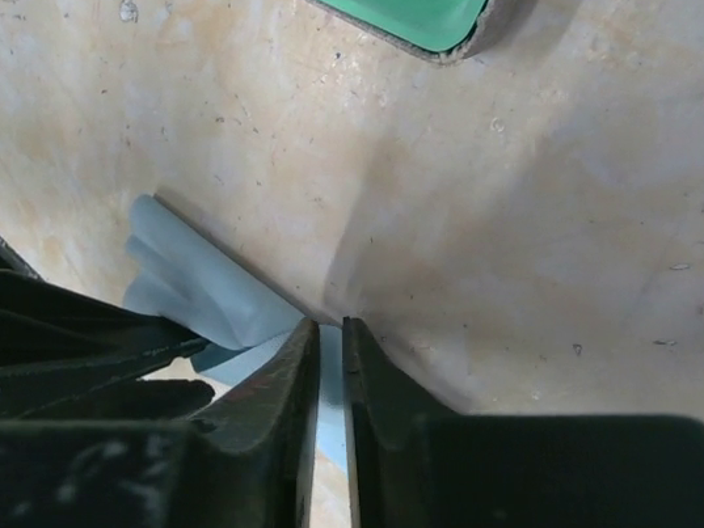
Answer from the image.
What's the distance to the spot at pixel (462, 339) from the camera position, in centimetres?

Somewhere near 13.7 cm.

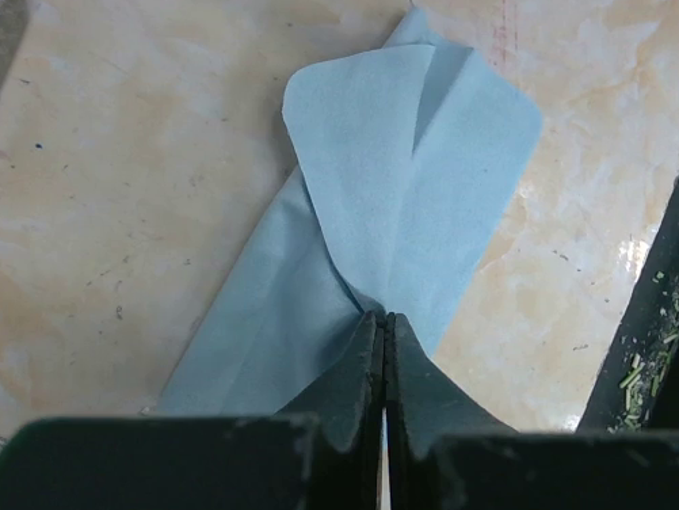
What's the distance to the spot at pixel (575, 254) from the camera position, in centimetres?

Somewhere near 17.4 cm.

